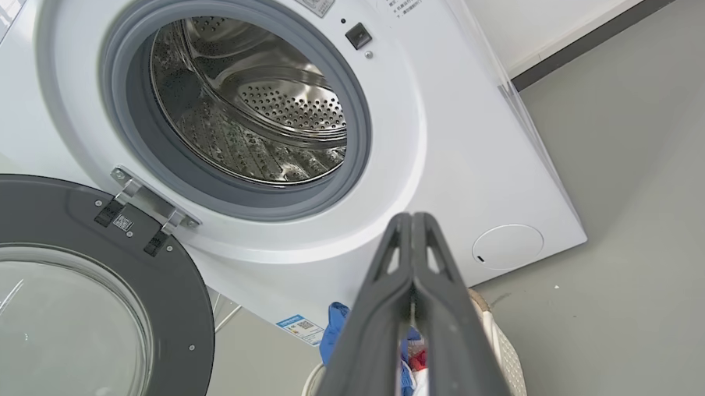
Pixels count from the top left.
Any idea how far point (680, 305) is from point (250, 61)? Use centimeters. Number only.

89.6

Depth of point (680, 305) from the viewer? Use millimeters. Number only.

451

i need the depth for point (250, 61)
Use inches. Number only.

34.3

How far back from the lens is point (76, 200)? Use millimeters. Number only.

563

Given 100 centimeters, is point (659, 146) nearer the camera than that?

Yes.

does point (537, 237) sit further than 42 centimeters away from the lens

Yes.

